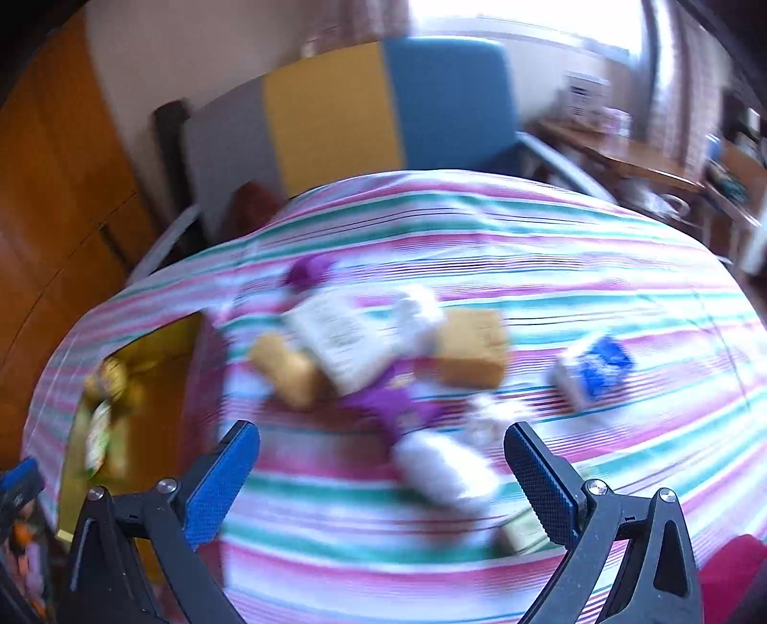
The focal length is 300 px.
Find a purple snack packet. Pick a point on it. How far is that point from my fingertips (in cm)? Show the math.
Where the fingertips would meet: pixel (384, 417), depth: about 12.9 cm
Purple snack packet: pixel (310, 271), depth: about 31.9 cm
Forward = object depth - fingertip depth = 31.9 - 12.9 = 19.0 cm
Right of the fingertips: about -8.1 cm
Down from the fingertips: about -10.8 cm
Total distance = sqrt(forward^2 + right^2 + down^2) = sqrt(19.0^2 + (-8.1)^2 + (-10.8)^2) = 23.3 cm
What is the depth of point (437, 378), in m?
0.245
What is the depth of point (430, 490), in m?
0.169
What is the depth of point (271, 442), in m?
0.230
